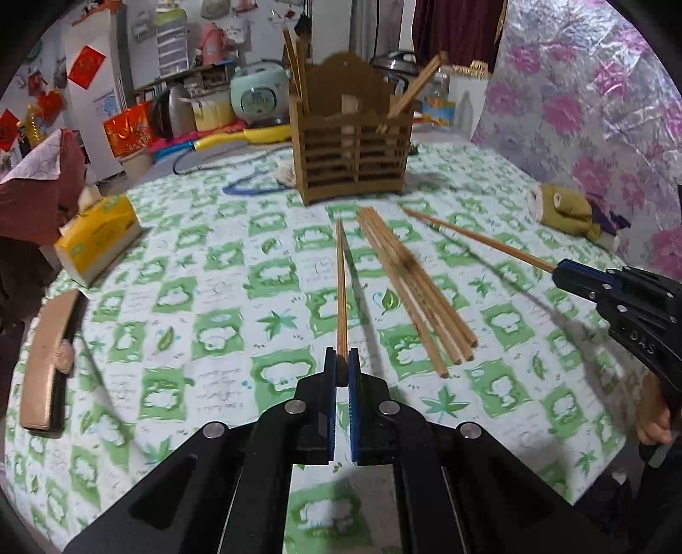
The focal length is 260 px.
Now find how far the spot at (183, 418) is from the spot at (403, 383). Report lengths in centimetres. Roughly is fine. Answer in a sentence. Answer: From the spot at (403, 383) to the spot at (183, 418) it is 15 cm.
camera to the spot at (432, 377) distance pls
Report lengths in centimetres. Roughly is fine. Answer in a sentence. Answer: In camera coordinates, the spot at (432, 377) has a depth of 16 cm.
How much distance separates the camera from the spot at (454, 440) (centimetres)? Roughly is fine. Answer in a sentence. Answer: From the lens, the spot at (454, 440) is about 6 cm away.
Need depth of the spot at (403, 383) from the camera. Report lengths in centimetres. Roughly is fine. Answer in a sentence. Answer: The camera is separated from the spot at (403, 383) by 16 cm.
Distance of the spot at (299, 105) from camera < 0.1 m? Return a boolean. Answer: false
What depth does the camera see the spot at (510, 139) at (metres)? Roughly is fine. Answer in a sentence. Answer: The spot at (510, 139) lies at roughly 0.56 m from the camera.
